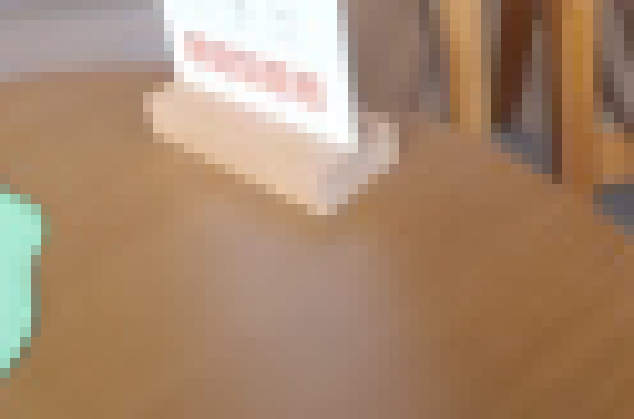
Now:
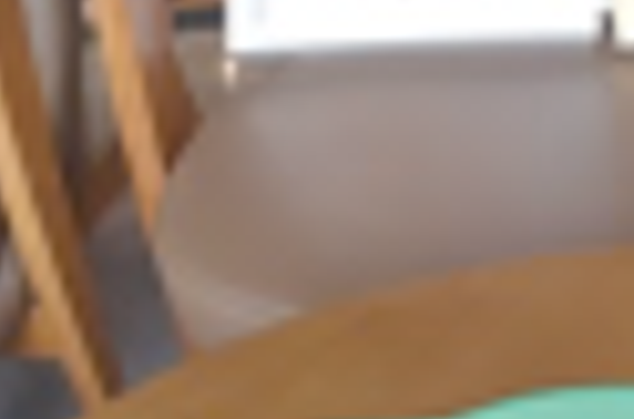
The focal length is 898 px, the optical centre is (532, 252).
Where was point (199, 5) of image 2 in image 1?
out of view
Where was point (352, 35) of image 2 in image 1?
out of view
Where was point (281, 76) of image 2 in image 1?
out of view
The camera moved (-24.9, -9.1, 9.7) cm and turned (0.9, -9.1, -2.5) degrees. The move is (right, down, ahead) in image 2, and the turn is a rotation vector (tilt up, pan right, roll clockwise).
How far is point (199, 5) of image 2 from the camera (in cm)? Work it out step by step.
Match in image 1: out of view, so can't triangulate
Estimated depth: about 173.8 cm
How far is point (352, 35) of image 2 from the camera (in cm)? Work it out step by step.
Match in image 1: out of view, so can't triangulate
Estimated depth: about 69.3 cm
